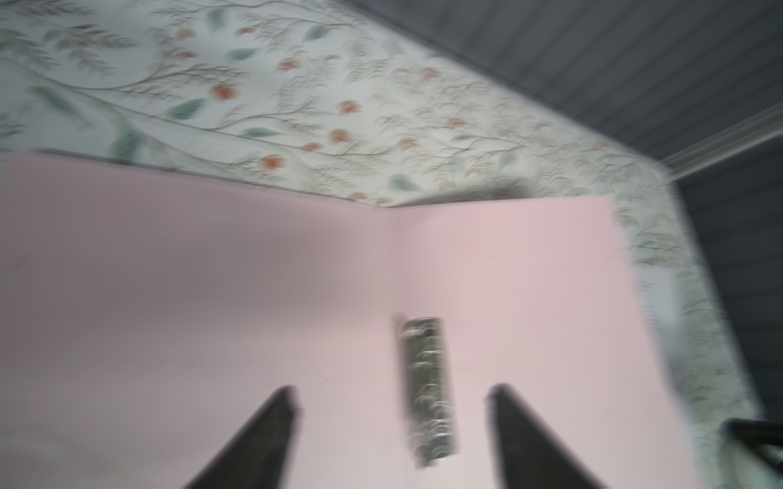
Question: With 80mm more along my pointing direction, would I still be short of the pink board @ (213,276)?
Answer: Yes.

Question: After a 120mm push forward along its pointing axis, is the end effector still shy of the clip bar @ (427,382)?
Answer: No.

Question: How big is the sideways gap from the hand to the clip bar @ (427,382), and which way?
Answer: 31mm right.

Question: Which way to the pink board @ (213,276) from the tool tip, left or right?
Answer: Left.

